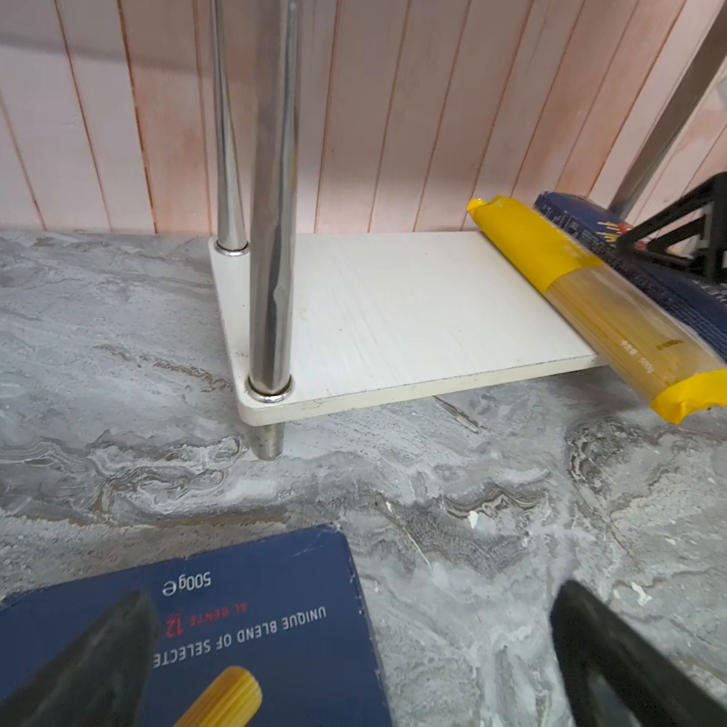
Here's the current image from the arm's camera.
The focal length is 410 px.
| forward gap from the fingertips along the tool axis to the yellow-ended bag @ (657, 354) (meters) | 0.221 |
| the yellow-ended bag lateral side relative to the gripper | right |
